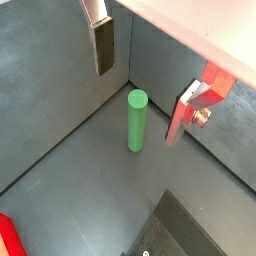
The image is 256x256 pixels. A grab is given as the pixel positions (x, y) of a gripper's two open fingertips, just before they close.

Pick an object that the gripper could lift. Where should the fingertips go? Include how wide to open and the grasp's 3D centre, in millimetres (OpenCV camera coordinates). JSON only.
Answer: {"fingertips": [[121, 113], [152, 116]], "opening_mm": 54, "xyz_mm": [21, -19, 274]}

